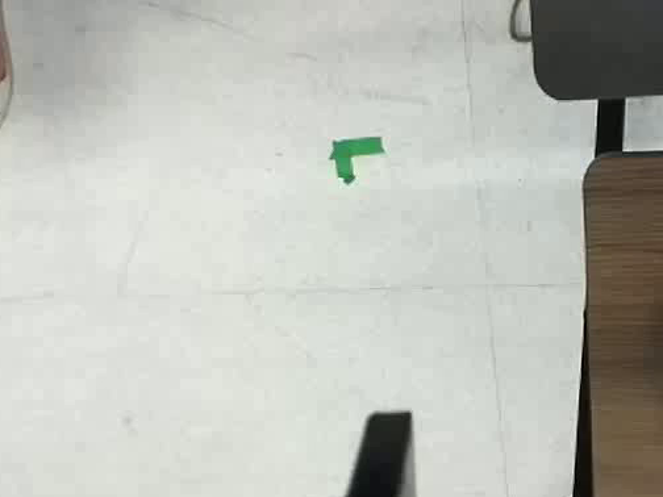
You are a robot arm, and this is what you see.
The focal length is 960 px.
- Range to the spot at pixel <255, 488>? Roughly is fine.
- about 171 centimeters
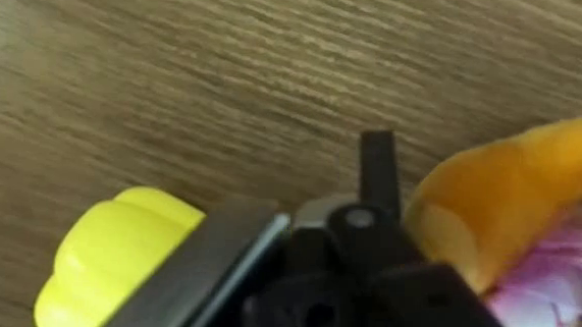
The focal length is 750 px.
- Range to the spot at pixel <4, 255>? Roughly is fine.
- about 24 centimeters
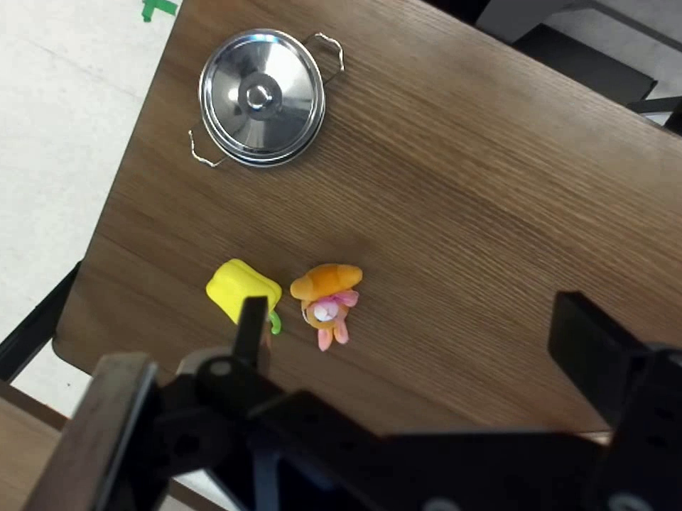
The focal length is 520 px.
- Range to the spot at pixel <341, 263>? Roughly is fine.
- about 46 centimeters
